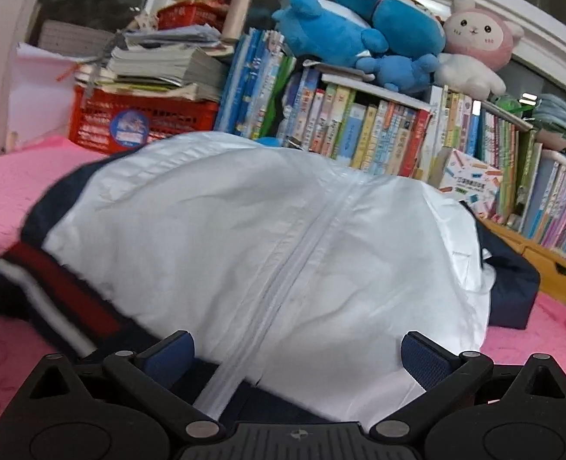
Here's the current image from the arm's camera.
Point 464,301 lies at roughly 19cm from the camera.
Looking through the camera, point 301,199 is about 24cm away.
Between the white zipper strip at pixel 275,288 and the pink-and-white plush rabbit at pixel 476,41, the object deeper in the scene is the pink-and-white plush rabbit.
